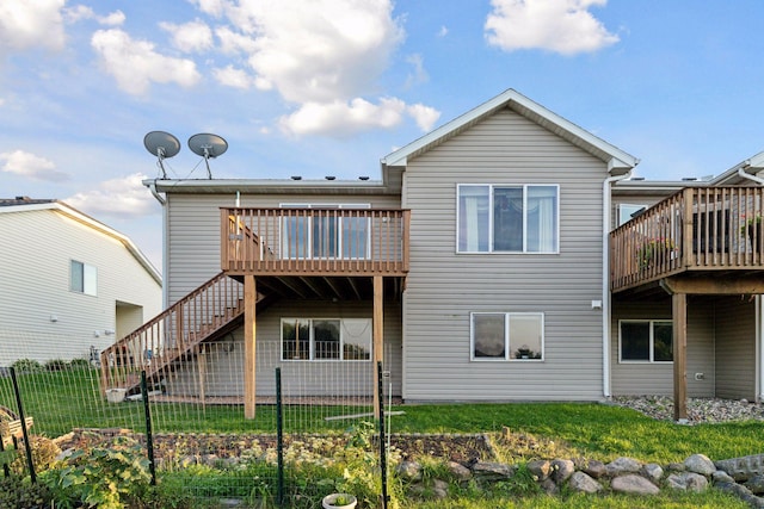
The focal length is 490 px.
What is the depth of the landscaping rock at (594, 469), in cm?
523.0
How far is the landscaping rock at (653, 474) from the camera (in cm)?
520.7
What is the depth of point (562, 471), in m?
5.12
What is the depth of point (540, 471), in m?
5.12
